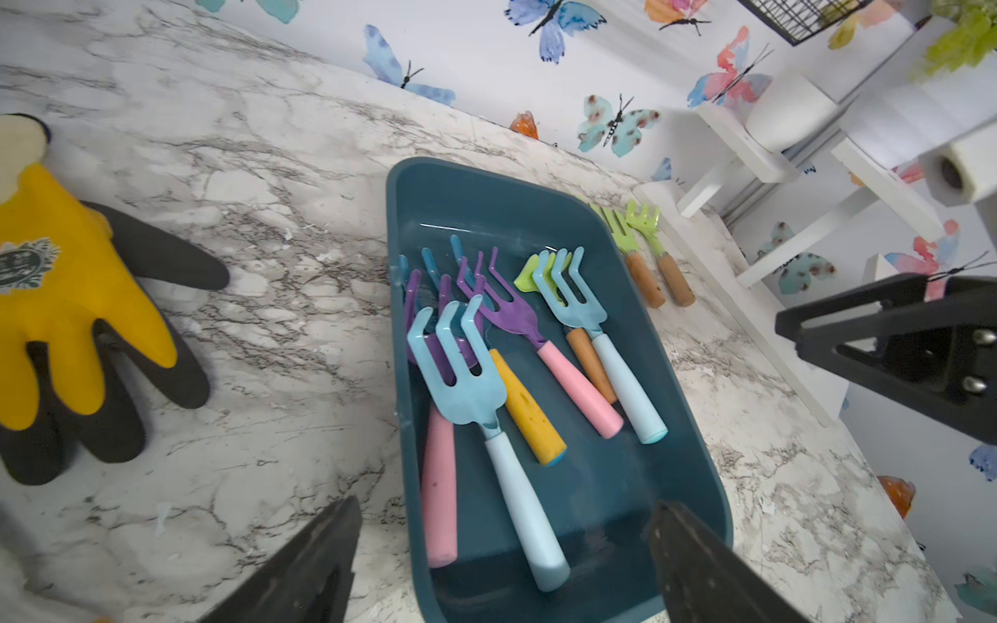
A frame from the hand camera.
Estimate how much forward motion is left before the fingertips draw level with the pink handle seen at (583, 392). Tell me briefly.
20.1 centimetres or so.
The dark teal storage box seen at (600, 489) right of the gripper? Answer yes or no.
Yes
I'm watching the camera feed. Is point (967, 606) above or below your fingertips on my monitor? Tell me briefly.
In the 2D image, point (967, 606) is below the fingertips.
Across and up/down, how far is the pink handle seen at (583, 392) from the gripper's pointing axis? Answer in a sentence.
Shift 7.5 centimetres right and 11.9 centimetres down.
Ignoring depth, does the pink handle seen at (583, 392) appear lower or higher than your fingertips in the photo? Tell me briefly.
The pink handle seen at (583, 392) is higher in the photo.
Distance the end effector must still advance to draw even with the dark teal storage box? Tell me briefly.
About 14.7 centimetres, forward only.
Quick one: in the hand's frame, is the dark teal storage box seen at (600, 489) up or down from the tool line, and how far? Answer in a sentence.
Move the gripper 17.6 centimetres down.
